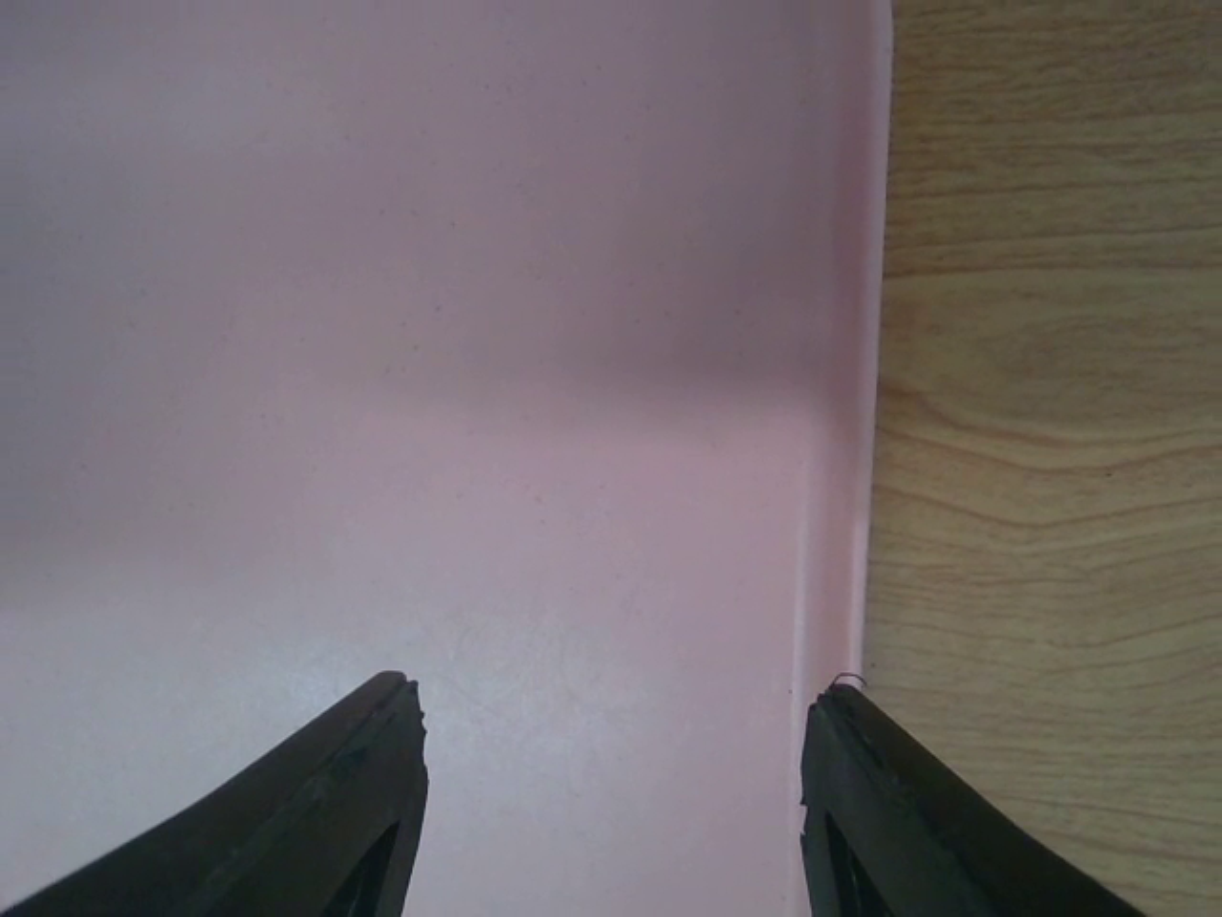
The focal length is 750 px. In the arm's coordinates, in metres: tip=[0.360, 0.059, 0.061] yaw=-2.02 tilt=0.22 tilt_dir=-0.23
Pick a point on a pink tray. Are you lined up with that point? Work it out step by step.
Pink tray: pixel (443, 342)
Going straight down, the gripper lands at: (634, 577)
Gap right in the image ≈ -0.035 m
Gap up in the image ≈ 0.044 m
Image right, in the arm's axes = (cos(yaw), sin(yaw)) = (cos(-2.02), sin(-2.02)) = (-0.434, -0.901)
Image up, in the arm's axes = (-sin(yaw), cos(yaw)) = (0.901, -0.434)
Move = gap right × image right + gap up × image up = -0.035 × (-0.434, -0.901) + 0.044 × (0.901, -0.434) = (0.055, 0.012) m
Goal = tip + move = (0.360, 0.059) + (0.055, 0.012) = (0.415, 0.071) m
Length of the move = √(0.055² + 0.012²) = 0.056 m
Lined up (within 0.02 m)? 0.056 ≥ 0.02, so no
